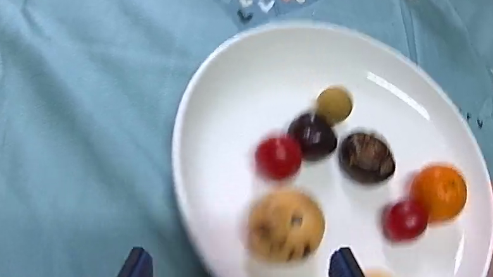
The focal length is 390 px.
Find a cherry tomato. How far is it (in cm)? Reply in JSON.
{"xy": [279, 157], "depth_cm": 24.0}
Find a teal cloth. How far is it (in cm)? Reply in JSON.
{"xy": [19, 168], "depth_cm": 22.2}
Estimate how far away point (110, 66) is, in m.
0.28
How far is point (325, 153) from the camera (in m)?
0.26
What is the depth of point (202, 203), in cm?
22.6
